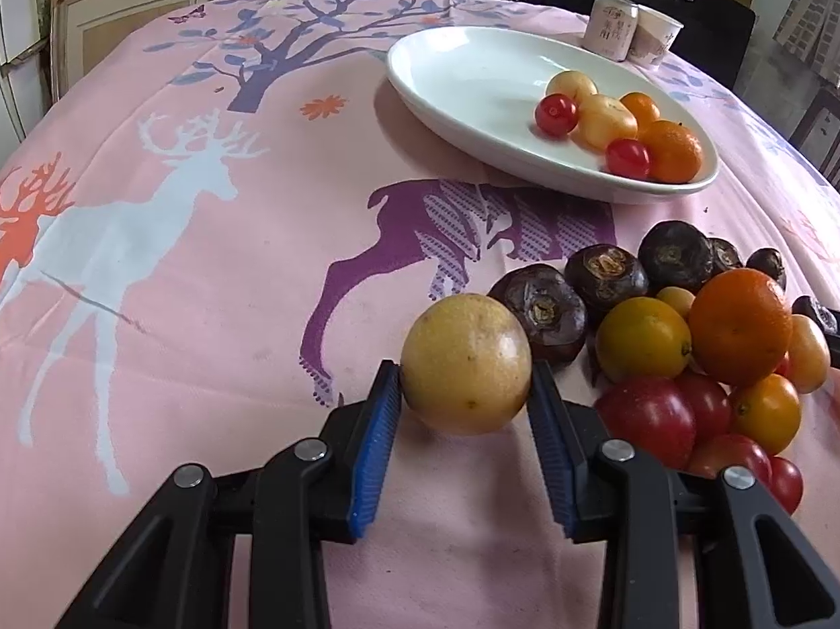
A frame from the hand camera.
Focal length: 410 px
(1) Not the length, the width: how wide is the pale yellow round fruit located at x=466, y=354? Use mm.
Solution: 35 millimetres
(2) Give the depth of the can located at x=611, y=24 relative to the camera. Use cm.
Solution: 44.6 centimetres
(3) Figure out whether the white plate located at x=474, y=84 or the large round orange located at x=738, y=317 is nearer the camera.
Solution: the large round orange
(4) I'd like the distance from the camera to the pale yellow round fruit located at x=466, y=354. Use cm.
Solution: 10.3 centimetres
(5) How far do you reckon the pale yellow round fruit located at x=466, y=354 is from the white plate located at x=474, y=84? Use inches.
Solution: 10.4 inches
